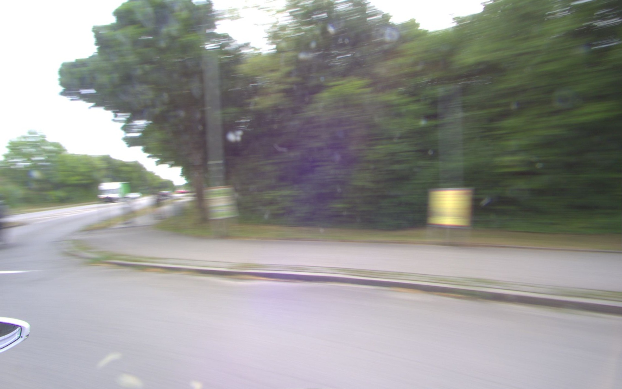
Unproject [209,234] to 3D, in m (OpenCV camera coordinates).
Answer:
(-3.31, 1.05, 10.32)

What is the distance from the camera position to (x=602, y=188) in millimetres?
8591

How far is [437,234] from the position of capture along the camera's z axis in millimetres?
8006

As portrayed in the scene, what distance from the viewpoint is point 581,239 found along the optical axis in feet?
23.2

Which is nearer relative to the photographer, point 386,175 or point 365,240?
point 365,240

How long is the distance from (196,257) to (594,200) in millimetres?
9196

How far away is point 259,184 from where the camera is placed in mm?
11908

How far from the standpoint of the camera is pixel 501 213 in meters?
8.26

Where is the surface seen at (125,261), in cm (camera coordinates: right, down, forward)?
(-423, 134, 724)

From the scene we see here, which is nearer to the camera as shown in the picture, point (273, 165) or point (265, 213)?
point (265, 213)

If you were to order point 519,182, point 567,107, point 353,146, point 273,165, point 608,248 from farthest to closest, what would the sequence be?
point 273,165 > point 353,146 > point 519,182 > point 567,107 > point 608,248

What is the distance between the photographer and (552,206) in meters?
7.61

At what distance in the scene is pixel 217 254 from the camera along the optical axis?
729 centimetres

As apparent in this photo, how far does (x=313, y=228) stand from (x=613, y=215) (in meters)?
7.64

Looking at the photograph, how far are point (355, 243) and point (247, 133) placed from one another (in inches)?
291

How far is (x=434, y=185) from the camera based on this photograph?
8.42m

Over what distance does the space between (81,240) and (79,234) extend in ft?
9.76

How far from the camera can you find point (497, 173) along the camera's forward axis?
7.77 metres

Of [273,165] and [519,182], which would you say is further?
[273,165]

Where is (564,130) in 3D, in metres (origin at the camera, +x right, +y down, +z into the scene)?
(5.63, -1.50, 7.09)

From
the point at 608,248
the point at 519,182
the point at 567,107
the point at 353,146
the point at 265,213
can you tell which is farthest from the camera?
the point at 265,213

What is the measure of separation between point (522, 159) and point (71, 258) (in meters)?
11.6

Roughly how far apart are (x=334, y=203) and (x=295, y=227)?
1.58 m
